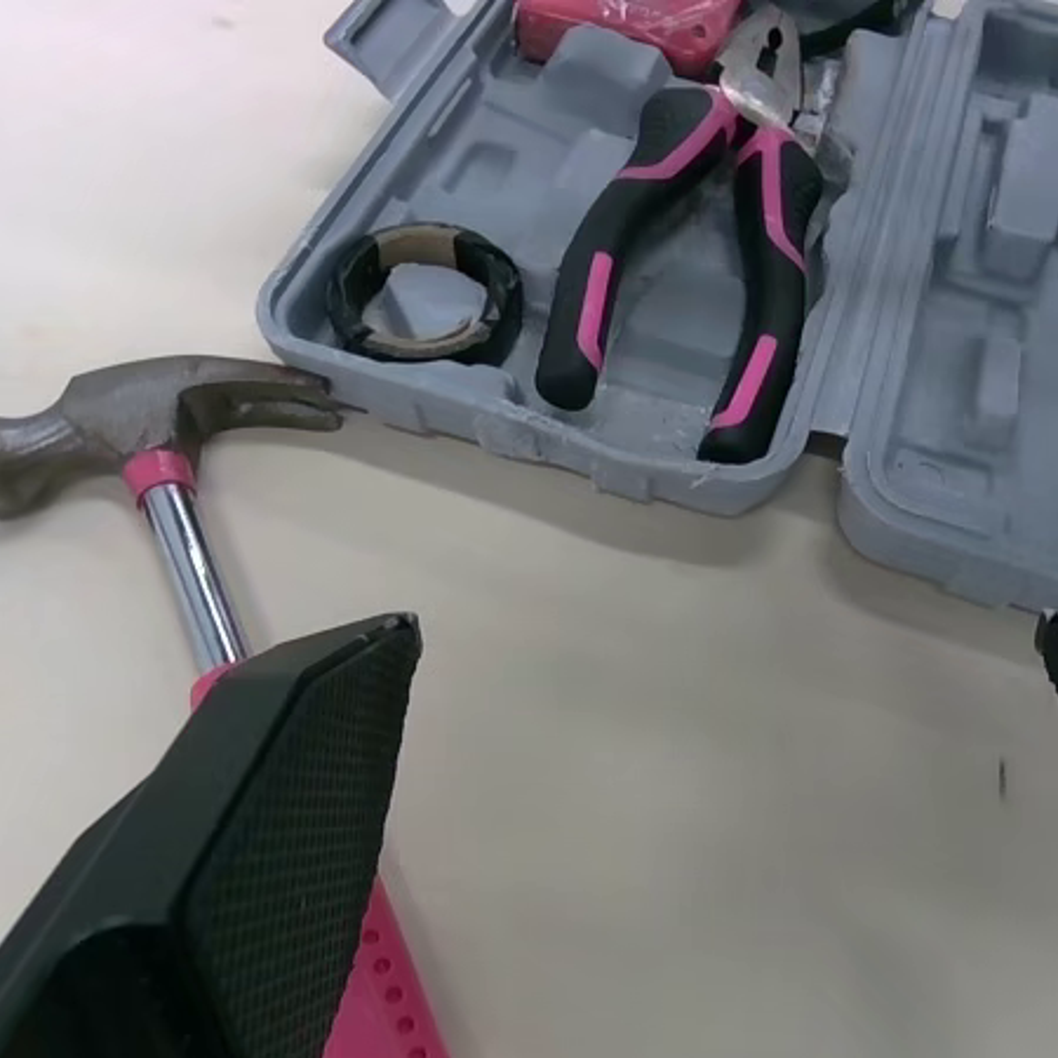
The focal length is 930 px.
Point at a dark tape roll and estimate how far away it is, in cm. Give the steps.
Location: (353, 297)
Edges: (327, 290), (520, 295)
Span in the image = √((520 − 327)² + (295 − 290)²) = 193 px
True span ≈ 4.2 cm
Distance = focal length × true span ÷ span in the image = 930 × 4.2 ÷ 193 = 20.2 cm
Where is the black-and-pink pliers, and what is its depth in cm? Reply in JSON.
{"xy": [624, 250], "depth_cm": 21.0}
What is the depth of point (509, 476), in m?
0.196
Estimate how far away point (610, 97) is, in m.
0.249
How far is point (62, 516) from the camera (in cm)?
18.7
